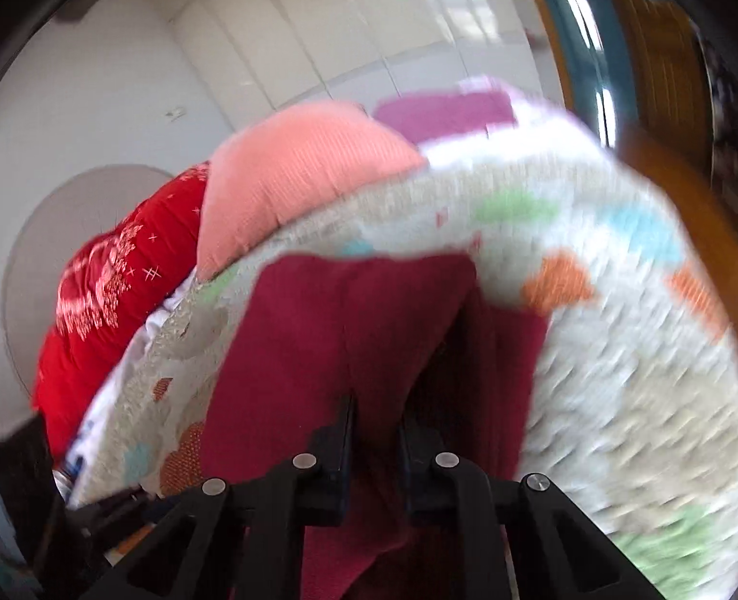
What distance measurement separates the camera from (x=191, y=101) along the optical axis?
1.445 meters

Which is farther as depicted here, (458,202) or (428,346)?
(458,202)

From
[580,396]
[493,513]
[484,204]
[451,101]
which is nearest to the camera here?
[493,513]

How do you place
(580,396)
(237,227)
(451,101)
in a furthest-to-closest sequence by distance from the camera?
(451,101) → (237,227) → (580,396)

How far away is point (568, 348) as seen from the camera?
142 mm

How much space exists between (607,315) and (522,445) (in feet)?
0.324

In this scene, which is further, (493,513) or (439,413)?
(439,413)

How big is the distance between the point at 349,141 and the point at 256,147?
0.160 meters

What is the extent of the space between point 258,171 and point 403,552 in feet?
1.519

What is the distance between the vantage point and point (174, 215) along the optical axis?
1.731 ft

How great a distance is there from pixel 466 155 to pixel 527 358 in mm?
354

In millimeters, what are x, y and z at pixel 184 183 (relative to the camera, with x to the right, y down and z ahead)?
(-447, -294, 580)

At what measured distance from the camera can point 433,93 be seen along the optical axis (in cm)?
63.4

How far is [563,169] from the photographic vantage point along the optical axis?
0.268 meters

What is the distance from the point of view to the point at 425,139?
491 millimetres

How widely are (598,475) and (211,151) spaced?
228.6 centimetres

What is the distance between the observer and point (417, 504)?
0.203ft

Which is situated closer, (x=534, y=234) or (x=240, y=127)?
(x=534, y=234)

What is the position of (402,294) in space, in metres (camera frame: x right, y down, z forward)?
(0.016, -0.002, 0.141)

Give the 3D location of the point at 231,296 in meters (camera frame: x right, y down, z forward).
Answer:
(-0.190, -0.008, 0.378)

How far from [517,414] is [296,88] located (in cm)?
205.3

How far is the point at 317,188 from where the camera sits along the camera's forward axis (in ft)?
1.323

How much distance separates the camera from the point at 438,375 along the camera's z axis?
5.53 inches
